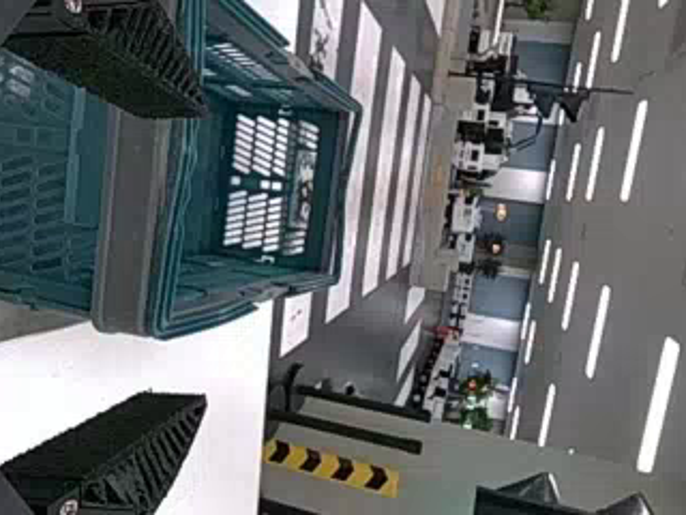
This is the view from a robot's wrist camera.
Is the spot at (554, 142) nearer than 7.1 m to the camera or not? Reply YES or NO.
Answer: NO
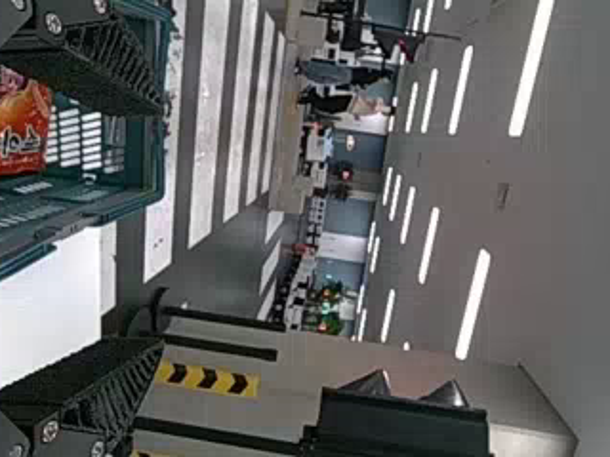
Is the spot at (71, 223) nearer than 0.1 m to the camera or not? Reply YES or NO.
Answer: NO
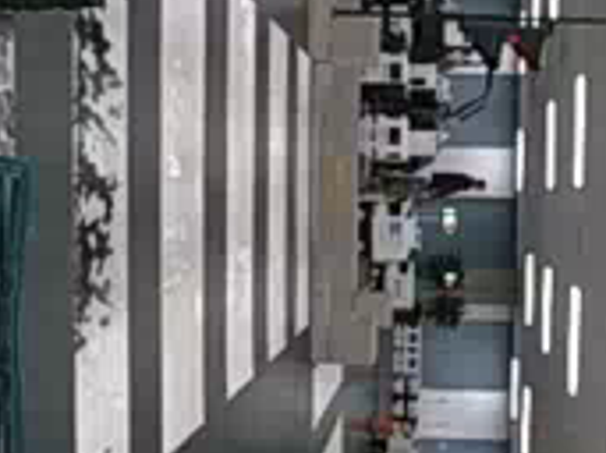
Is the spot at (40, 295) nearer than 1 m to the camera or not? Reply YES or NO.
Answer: NO
